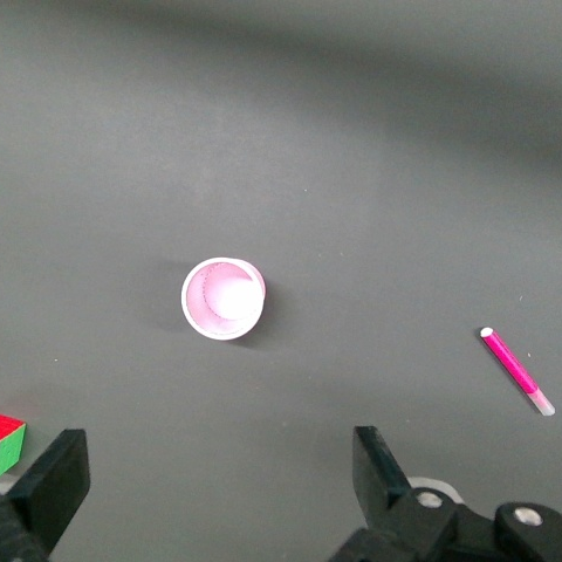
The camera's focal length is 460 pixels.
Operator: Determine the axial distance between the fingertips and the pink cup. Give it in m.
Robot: 0.411
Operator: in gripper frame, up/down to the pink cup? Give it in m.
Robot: 0.010 up
